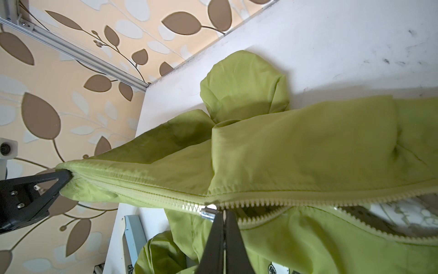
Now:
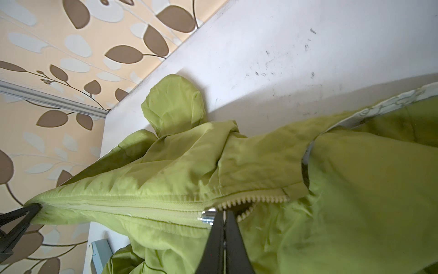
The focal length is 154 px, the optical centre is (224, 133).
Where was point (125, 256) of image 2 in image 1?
[163, 244]
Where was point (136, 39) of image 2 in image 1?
[200, 6]
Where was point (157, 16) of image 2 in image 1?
out of view
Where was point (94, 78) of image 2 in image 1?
[144, 47]
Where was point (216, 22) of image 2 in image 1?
out of view
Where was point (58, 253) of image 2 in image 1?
[90, 215]
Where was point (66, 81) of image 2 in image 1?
[116, 46]
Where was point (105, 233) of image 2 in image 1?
[137, 209]
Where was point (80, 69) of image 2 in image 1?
[133, 34]
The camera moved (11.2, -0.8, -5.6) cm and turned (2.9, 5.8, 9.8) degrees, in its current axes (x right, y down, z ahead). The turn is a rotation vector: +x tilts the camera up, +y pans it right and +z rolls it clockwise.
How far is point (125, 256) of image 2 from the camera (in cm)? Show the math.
Match in image 1: (163, 244)
Lens distortion: small, but non-square pixels can throw off triangulation
Depth by eye ≈ 35.4 cm
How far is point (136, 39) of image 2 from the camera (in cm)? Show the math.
Match in image 1: (200, 6)
Lens distortion: small, but non-square pixels can throw off triangulation
Depth by eye ≈ 46.8 cm
